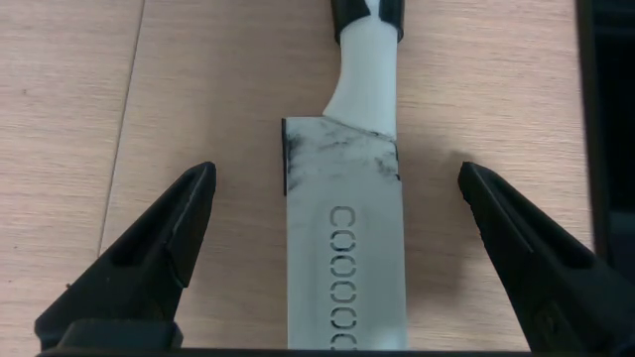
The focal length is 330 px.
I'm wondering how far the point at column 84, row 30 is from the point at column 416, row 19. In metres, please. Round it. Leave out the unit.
0.14

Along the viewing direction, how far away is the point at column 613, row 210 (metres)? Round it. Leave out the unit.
0.12

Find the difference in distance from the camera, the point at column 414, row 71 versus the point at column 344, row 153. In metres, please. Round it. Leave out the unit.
0.02

